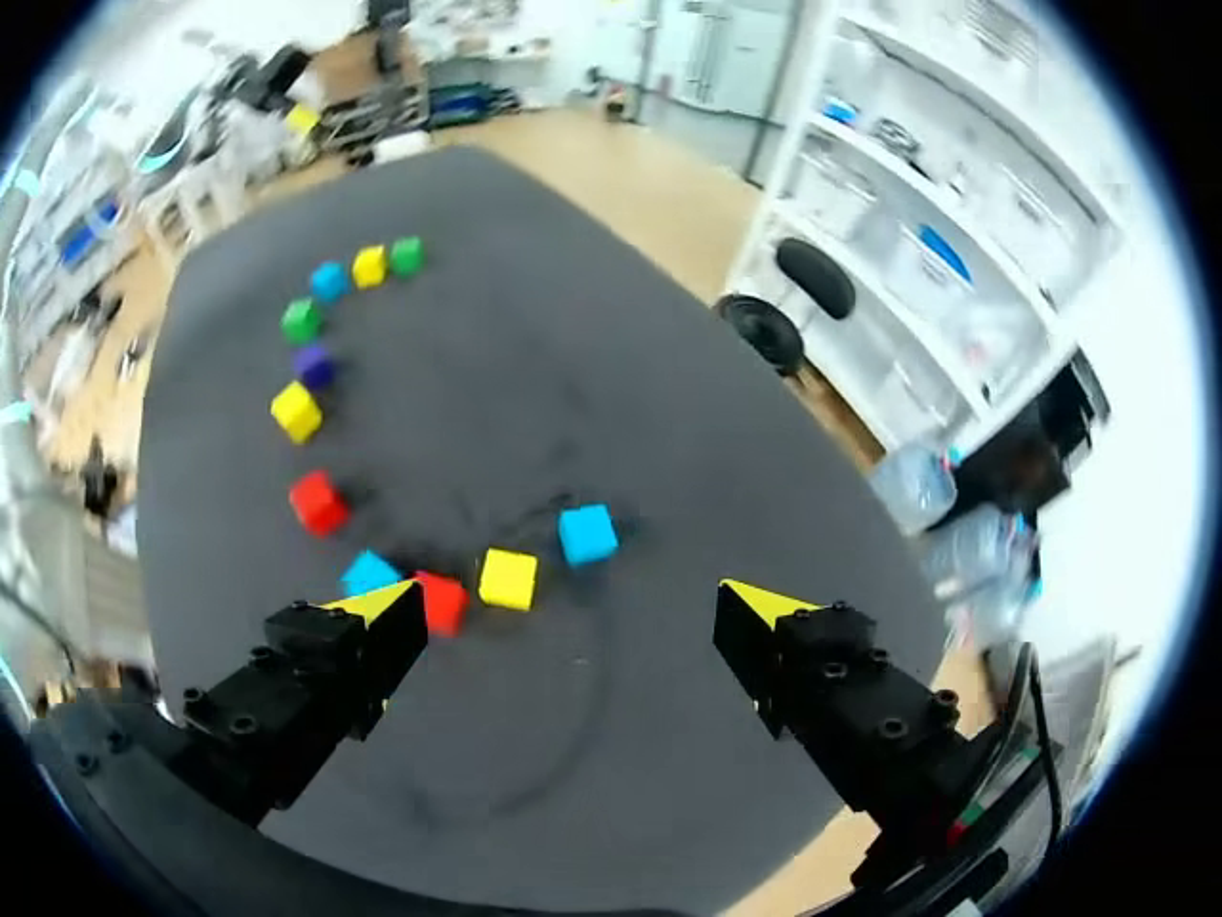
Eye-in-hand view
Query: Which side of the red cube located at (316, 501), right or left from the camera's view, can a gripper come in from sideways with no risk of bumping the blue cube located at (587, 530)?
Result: left
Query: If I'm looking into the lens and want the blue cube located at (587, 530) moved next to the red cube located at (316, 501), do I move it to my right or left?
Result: right
